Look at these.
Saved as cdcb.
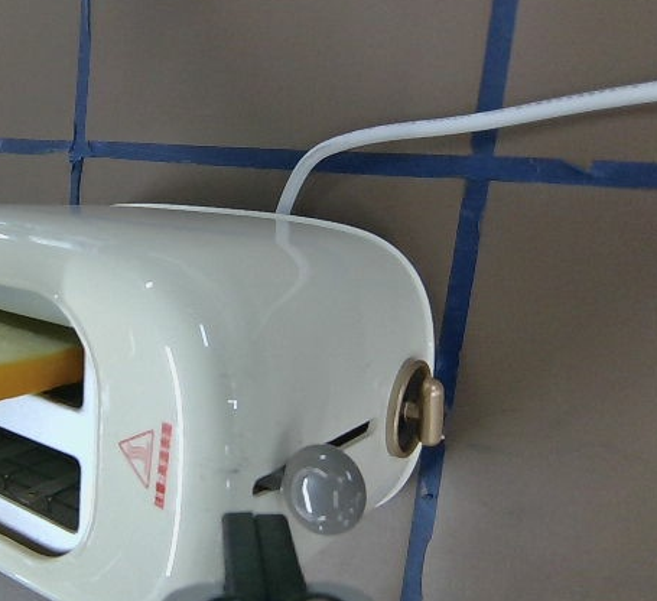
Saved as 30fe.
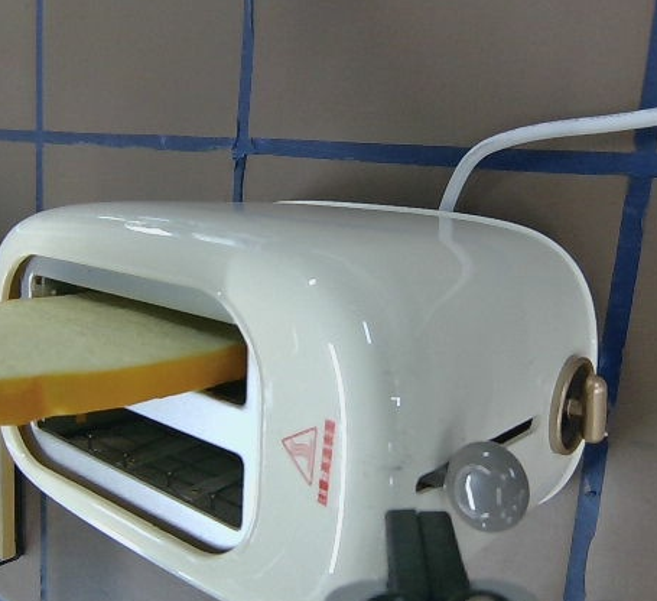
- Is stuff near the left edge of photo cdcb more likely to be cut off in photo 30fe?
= no
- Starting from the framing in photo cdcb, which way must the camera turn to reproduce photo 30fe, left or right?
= left
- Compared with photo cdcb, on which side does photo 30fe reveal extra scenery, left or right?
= left
